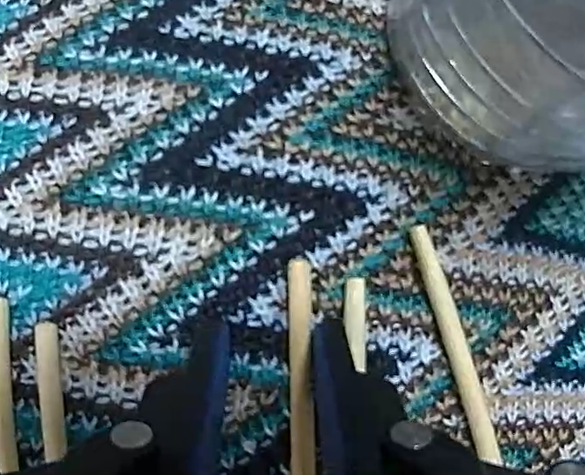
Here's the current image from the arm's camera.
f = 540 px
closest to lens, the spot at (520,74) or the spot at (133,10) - the spot at (520,74)
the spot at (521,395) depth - 139 mm
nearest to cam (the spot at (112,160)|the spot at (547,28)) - the spot at (547,28)
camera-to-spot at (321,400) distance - 100 mm
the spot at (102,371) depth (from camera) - 119 mm
